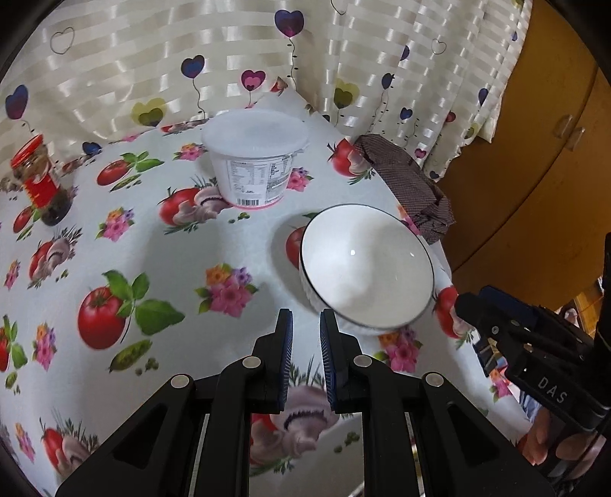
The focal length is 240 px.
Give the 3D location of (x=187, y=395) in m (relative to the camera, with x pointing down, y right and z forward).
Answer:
(0.045, -0.038, 0.060)

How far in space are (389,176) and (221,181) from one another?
46.3cm

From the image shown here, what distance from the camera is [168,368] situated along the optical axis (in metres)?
0.16

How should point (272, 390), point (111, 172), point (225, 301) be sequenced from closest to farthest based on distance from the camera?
point (272, 390), point (225, 301), point (111, 172)

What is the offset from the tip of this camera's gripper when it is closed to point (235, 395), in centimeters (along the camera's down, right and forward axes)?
(0.8, -2.1, -6.9)

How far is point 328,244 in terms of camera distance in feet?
0.70

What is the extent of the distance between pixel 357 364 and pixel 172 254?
0.714 ft

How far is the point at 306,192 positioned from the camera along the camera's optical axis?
1.005 ft

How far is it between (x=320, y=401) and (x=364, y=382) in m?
0.13

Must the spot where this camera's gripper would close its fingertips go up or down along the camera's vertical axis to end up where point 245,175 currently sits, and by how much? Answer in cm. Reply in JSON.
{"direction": "up", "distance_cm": 11.7}

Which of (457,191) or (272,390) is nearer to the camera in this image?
(272,390)

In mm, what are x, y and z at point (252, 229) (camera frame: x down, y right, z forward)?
(-30, -58, 257)

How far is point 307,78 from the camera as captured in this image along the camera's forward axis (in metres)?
0.37

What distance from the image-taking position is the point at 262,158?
0.668 ft

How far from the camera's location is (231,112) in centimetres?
23.8

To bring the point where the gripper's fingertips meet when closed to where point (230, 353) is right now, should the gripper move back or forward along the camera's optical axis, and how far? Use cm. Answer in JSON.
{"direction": "forward", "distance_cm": 5.1}

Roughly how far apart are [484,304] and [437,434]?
113 mm

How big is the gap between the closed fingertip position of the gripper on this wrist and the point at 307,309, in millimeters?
87

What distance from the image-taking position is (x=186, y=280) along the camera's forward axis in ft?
0.69

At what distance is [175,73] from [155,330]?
1.327ft

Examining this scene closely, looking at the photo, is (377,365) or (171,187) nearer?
(377,365)

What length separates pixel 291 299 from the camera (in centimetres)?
21.9

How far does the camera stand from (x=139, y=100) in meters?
0.27

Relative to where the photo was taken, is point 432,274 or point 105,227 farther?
point 105,227

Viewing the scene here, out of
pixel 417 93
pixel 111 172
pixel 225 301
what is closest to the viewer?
pixel 225 301

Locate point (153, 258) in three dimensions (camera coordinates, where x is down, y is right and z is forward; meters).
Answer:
(0.002, -0.160, 0.213)

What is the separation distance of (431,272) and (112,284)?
31.5cm
